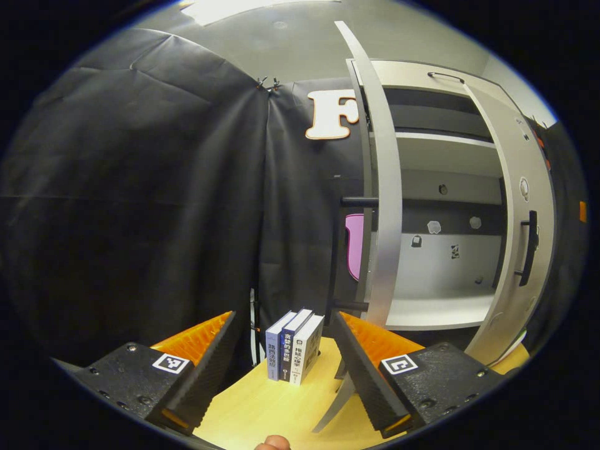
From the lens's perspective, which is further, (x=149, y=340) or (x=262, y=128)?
(x=262, y=128)

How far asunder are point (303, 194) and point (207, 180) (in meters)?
0.38

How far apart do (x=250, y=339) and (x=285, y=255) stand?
0.47 meters

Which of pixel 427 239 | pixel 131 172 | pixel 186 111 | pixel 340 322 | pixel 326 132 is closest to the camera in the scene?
pixel 340 322

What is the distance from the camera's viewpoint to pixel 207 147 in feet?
1.64

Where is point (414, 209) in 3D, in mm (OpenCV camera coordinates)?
(357, -55, 552)

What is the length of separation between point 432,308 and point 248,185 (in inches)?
28.78

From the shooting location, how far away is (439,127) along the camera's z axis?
464mm

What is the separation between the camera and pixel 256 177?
73.3 cm

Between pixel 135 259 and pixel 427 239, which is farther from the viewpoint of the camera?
pixel 427 239

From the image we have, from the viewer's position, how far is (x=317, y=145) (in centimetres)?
74.5

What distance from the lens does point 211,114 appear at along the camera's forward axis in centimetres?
49.5

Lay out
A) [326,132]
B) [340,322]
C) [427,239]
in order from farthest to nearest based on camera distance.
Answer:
1. [326,132]
2. [427,239]
3. [340,322]

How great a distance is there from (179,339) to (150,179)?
42.3 centimetres

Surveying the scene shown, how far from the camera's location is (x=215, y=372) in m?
0.07

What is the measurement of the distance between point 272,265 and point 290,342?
37.1 centimetres

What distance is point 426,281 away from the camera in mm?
528

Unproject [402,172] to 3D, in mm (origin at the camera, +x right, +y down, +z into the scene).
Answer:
(333, -193, 565)

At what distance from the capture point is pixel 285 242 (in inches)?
30.58

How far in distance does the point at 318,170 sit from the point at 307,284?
0.51 meters

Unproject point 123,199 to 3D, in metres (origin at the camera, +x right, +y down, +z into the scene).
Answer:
(-0.362, -0.063, 0.290)

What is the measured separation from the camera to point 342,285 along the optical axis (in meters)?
0.67

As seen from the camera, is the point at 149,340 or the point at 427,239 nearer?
the point at 149,340
